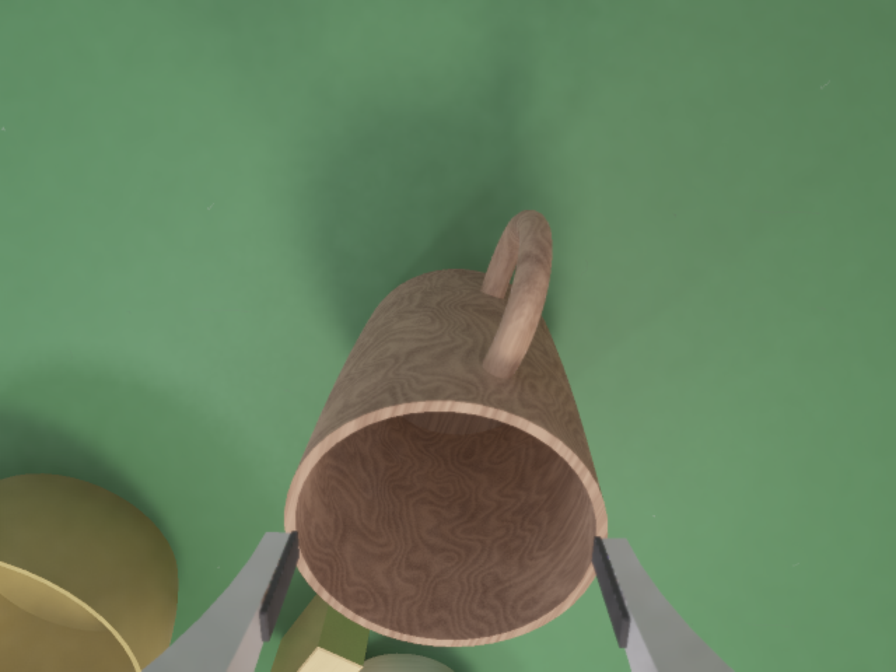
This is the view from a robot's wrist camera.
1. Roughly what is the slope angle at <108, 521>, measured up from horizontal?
Approx. 75°.
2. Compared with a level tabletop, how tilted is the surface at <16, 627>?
Approx. 69°.
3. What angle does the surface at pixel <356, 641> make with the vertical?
Approx. 0°.
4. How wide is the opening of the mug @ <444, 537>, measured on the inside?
Approx. 9.0 centimetres.
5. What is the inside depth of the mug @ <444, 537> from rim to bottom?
Approx. 11.1 centimetres.
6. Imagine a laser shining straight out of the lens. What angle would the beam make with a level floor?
Approx. 64°.
